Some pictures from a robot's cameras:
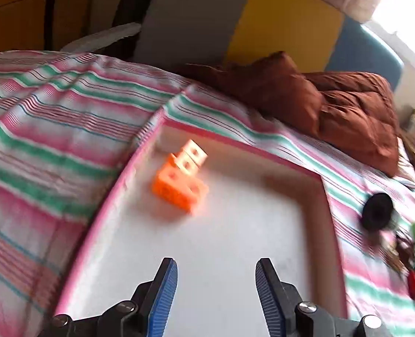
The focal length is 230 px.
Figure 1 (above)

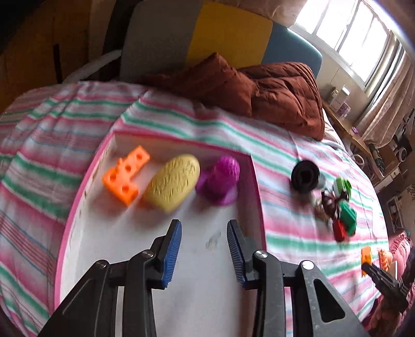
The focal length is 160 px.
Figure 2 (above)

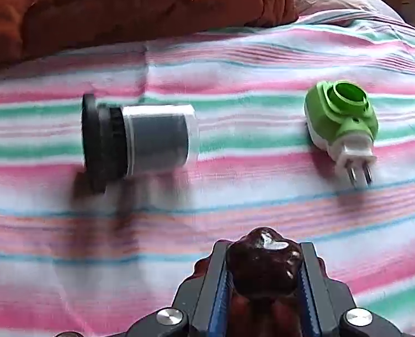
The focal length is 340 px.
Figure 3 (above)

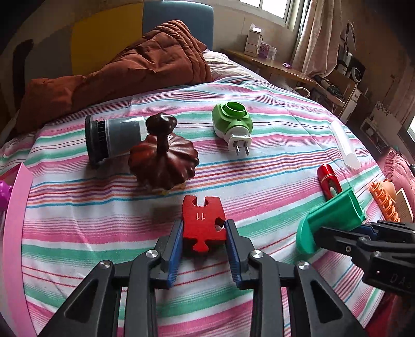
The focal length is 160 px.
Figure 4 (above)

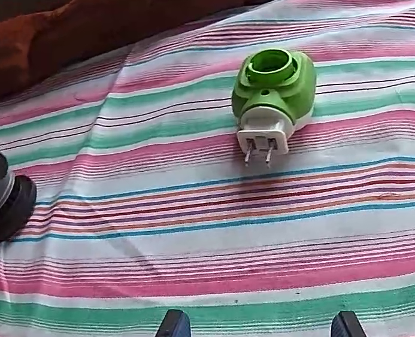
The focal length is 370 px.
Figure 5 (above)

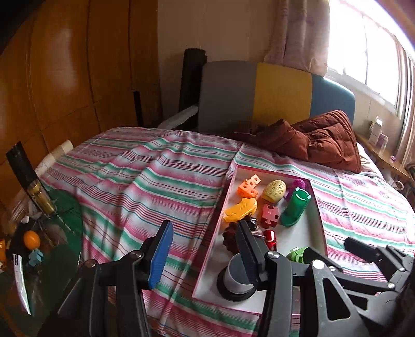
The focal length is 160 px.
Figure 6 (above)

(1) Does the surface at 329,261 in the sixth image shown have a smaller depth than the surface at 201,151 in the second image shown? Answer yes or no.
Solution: Yes
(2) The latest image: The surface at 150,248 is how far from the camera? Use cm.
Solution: Around 8.3 centimeters
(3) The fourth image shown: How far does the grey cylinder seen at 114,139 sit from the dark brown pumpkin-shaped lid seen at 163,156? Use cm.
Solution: Around 5.8 centimeters
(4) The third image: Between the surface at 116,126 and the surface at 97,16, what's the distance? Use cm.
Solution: Around 17.6 centimeters
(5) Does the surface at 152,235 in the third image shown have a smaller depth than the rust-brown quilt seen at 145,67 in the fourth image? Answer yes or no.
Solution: Yes
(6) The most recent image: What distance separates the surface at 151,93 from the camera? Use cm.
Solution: Around 120.6 centimeters
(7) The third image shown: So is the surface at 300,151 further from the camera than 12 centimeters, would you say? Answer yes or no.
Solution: Yes
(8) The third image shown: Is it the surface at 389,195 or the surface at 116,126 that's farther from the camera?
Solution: The surface at 389,195
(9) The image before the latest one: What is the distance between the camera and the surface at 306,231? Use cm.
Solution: Around 17.8 centimeters
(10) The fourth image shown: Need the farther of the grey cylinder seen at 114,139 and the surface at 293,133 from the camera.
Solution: The surface at 293,133
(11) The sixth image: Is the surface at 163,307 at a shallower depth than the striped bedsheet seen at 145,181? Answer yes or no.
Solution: Yes
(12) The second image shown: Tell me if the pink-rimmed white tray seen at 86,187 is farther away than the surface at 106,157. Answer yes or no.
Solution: No
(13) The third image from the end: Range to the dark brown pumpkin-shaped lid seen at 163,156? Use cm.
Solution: Around 12.6 centimeters
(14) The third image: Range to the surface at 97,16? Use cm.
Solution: Around 28.6 centimeters
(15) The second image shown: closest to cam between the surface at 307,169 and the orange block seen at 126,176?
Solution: The orange block seen at 126,176
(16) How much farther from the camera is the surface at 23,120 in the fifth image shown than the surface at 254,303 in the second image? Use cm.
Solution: 22.6 centimeters
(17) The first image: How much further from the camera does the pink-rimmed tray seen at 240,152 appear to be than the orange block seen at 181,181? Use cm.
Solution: Around 5.3 centimeters
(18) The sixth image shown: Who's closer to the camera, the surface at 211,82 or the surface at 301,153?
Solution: The surface at 301,153
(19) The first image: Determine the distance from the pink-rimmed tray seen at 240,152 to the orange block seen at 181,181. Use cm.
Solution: Around 8.1 centimeters
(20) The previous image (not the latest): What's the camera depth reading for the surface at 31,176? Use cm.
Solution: Around 27.7 centimeters
